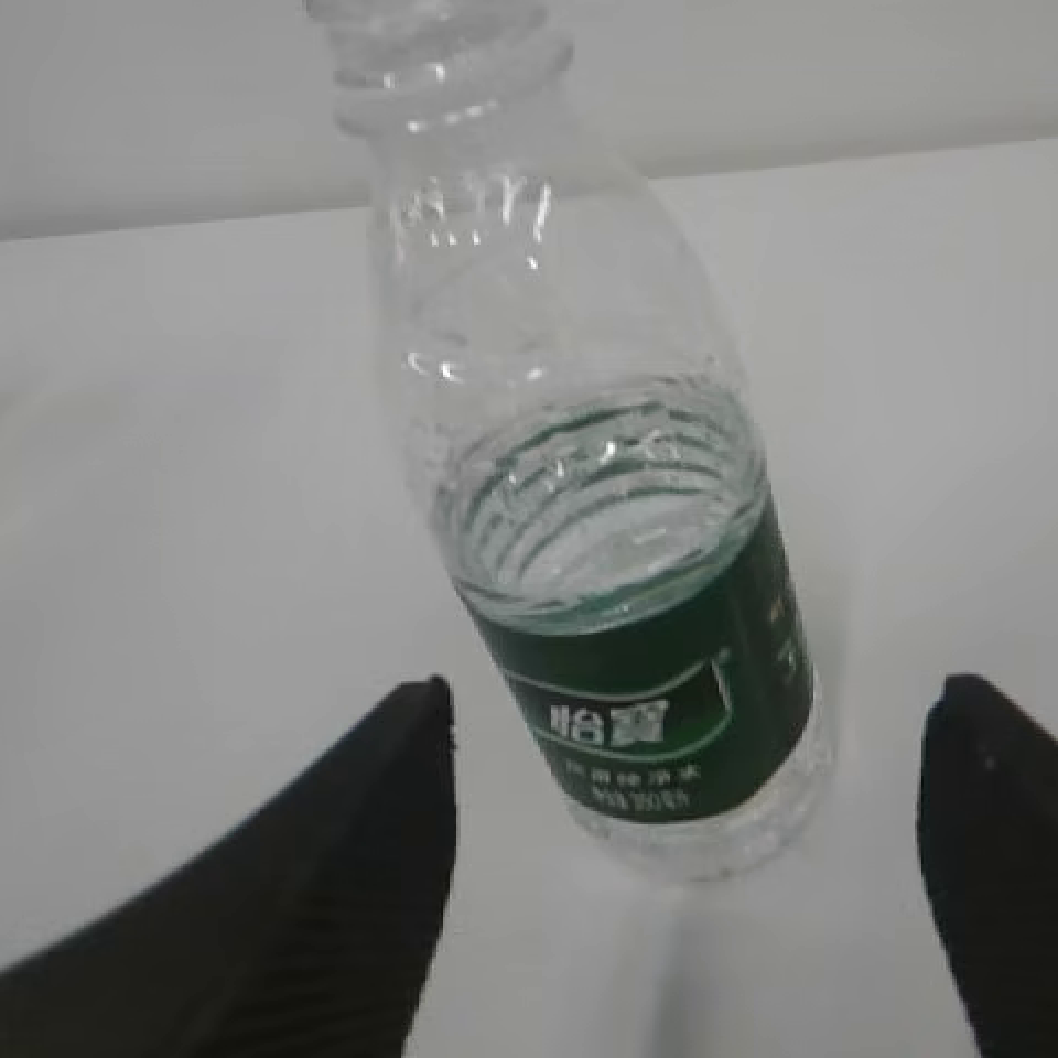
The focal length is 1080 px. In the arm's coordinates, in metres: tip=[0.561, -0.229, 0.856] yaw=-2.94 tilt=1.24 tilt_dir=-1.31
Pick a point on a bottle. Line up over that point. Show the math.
Bottle: pixel (558, 362)
Spot straight below the gripper: (768, 1048)
Offset right in the image ≈ -0.018 m
Offset up in the image ≈ 0.068 m
Image right, in the arm's axes = (cos(yaw), sin(yaw)) = (cos(-2.94), sin(-2.94)) = (-0.980, -0.200)
Image up, in the arm's axes = (-sin(yaw), cos(yaw)) = (0.200, -0.980)
Move = offset right × image right + offset up × image up = -0.018 × (-0.980, -0.200) + 0.068 × (0.200, -0.980) = (0.031, -0.063) m
Goal = tip + move = (0.561, -0.229) + (0.031, -0.063) = (0.592, -0.292) m
Distance to move = √(0.031² + (-0.063)²) = 0.070 m
Lined up before the move (within 0.02 m)? 0.070 ≥ 0.02, so no
